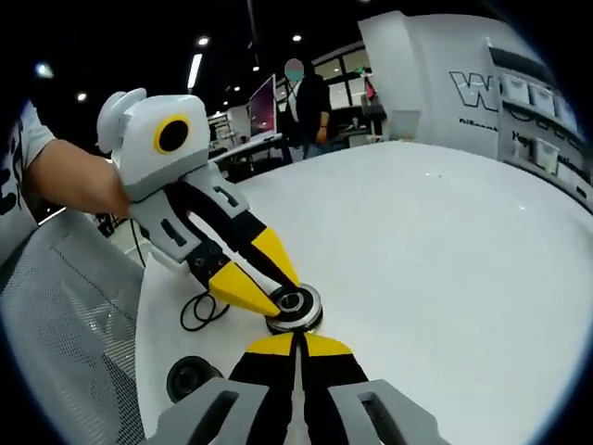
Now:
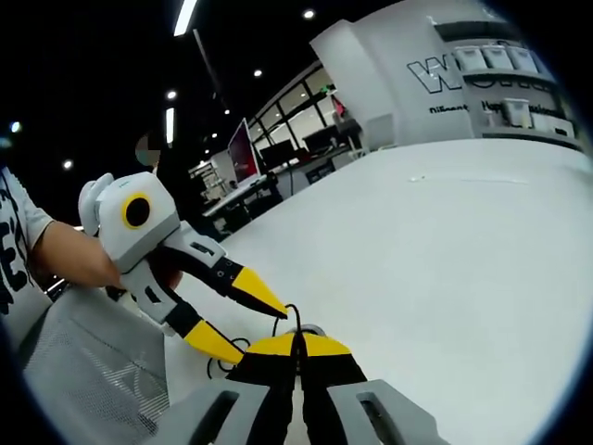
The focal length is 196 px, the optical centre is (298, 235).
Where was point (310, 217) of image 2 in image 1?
[320, 184]
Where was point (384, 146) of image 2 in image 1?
[406, 138]
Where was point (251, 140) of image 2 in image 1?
[276, 98]
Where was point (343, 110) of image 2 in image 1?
[373, 95]
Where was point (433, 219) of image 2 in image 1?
[445, 217]
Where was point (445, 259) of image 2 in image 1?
[452, 258]
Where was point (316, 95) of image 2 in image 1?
[349, 73]
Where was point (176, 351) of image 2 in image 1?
[154, 294]
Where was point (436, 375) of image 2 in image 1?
[427, 373]
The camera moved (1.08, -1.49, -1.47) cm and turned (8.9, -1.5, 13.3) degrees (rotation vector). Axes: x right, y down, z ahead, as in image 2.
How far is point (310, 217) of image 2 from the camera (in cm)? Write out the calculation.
In image 1: (320, 184)
Lens distortion: small
Without the rotation = (320, 184) rotated by (-8.9, 1.5, -13.3) degrees = (316, 211)
Disparity in x = 316 − 310 = 6 px, too small to triangulate
Depth ≈ 43.1 cm
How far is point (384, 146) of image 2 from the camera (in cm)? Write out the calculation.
In image 1: (406, 138)
Lens distortion: too large to triangulate
Depth ≈ 190.2 cm
